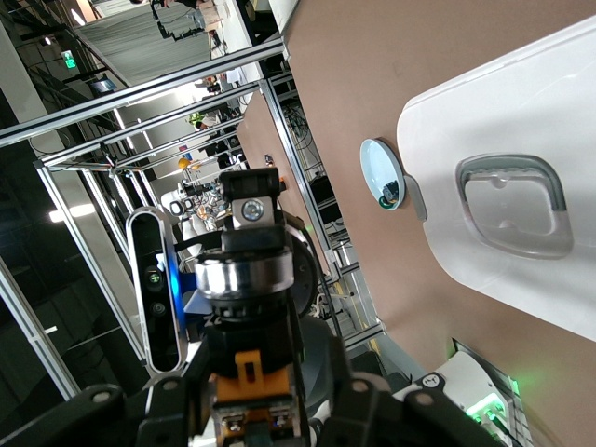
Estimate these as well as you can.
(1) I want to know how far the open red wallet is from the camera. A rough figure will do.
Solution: I don't see any open red wallet in this image.
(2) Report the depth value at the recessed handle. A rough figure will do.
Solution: about 31 centimetres
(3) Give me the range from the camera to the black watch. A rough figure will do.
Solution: There isn't a black watch in this view.
